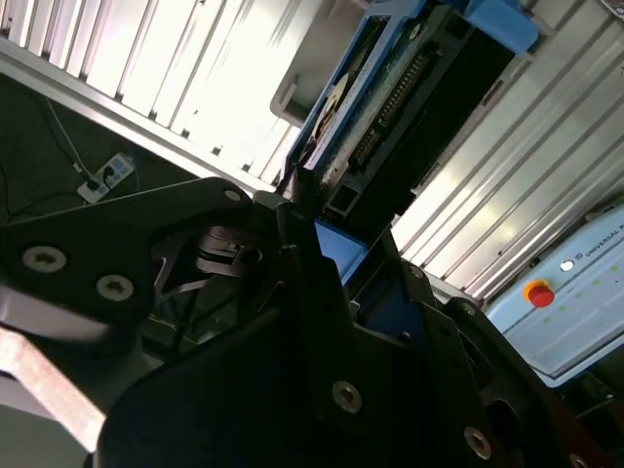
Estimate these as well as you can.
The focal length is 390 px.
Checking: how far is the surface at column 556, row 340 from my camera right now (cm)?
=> Looks like 58 cm.
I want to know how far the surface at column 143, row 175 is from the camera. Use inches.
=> 53 in, roughly.
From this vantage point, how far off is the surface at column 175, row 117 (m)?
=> Somewhere near 0.44 m.
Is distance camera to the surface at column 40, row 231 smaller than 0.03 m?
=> No
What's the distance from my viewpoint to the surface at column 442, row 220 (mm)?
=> About 511 mm from the camera.
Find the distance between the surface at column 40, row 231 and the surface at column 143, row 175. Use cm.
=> I'd say 139 cm.
